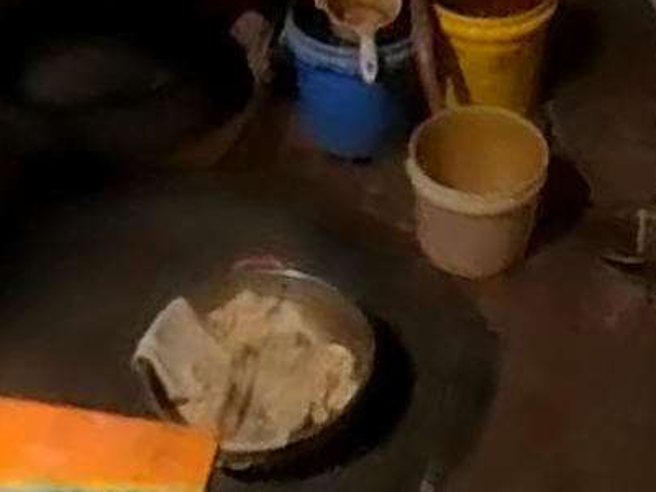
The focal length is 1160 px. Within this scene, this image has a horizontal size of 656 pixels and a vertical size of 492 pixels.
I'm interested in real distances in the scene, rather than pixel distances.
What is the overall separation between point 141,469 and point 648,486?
3.740ft

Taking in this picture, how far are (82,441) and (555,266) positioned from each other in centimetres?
136.5

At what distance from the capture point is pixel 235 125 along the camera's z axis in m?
2.483

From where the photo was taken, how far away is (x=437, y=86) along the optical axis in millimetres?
2254

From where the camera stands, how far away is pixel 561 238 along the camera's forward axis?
2.379 metres

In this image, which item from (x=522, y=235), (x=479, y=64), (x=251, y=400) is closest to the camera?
(x=251, y=400)

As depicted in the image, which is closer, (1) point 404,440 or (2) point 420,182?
(1) point 404,440

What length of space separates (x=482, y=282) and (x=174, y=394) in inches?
23.72

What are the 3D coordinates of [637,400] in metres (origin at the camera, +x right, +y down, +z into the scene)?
(0.505, 0.254, 1.883)

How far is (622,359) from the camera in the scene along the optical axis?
194.0 cm

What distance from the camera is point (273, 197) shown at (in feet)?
8.056

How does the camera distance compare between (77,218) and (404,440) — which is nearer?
(404,440)

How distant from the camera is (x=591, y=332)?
6.510ft

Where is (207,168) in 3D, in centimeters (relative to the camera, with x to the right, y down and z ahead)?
(-25.2, -16.3, 245.1)

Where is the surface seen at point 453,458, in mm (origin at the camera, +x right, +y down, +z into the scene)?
(194, 328, 1794)

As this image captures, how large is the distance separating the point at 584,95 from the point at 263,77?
67.6 cm

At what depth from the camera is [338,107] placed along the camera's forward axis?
2.440 metres

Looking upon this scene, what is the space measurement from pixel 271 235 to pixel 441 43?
52.5 cm

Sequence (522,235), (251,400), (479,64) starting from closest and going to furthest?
(251,400) < (522,235) < (479,64)

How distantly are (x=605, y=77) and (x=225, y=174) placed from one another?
2.674ft

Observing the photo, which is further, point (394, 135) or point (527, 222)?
point (394, 135)

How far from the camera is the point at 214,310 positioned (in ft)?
6.124

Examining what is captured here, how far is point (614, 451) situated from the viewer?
71.59 inches
